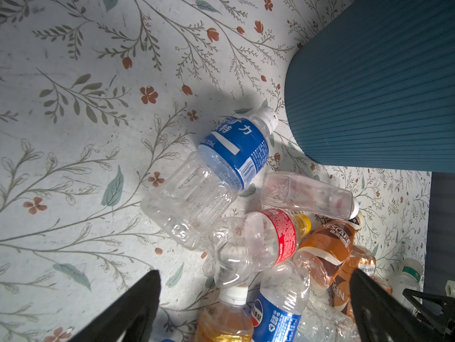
To be in line with the blue-labelled bottle at (232, 148), the fingertips should slide 18 millimeters to the left.
In the gripper's forward direction, the gap from the tips to the blue-labelled bottle at (232, 148) measures 105 millimeters.
The TCP, moving up or down in the tool frame to center on the blue-labelled bottle at (232, 148), needs to go 26 millimeters up.
